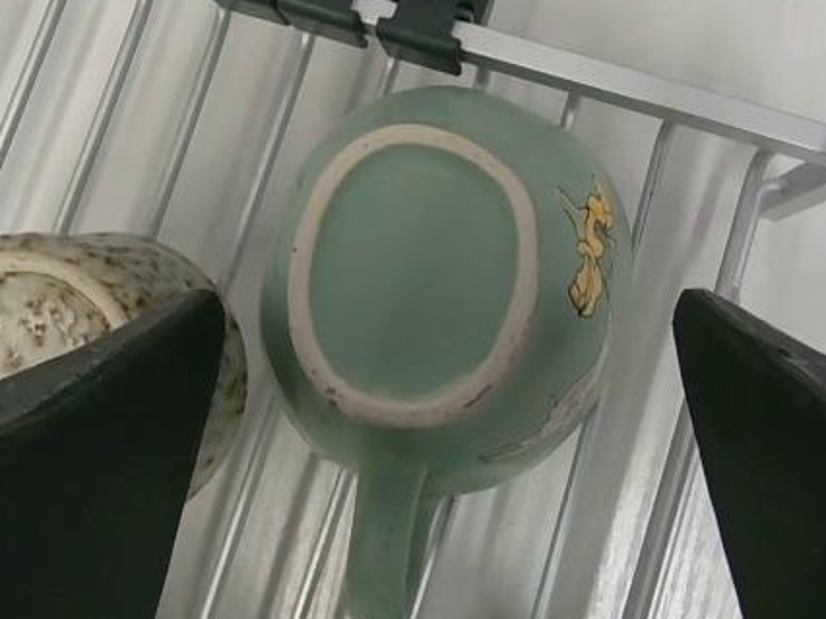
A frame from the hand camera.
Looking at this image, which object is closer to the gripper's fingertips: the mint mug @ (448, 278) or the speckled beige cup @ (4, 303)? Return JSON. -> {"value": "mint mug"}
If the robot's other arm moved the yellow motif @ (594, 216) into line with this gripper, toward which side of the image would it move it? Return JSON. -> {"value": "left"}
